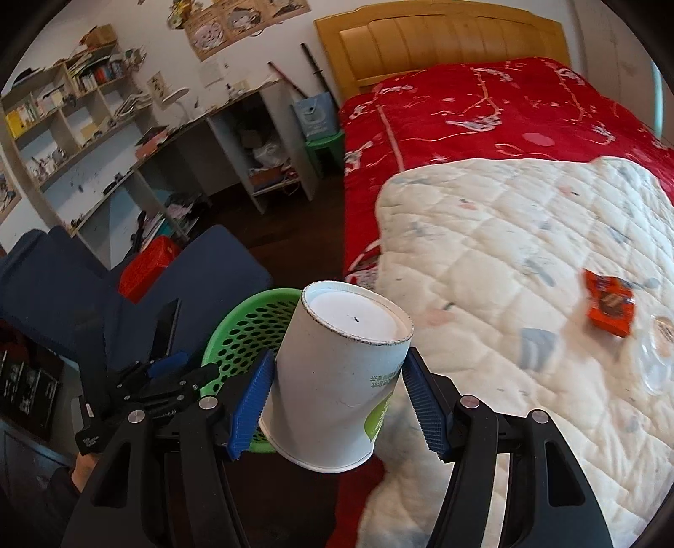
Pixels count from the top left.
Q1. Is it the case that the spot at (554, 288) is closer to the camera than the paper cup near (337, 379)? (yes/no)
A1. no

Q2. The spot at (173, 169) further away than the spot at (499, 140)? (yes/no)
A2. yes

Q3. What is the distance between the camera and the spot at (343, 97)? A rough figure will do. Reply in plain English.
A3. Close to 1294 millimeters.

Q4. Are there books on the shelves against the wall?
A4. Yes, there are books there.

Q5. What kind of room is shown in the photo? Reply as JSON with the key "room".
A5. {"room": "bedroom"}

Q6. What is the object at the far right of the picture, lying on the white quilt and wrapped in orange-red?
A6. It is a small packaged snack in a shiny orange-red wrapper.

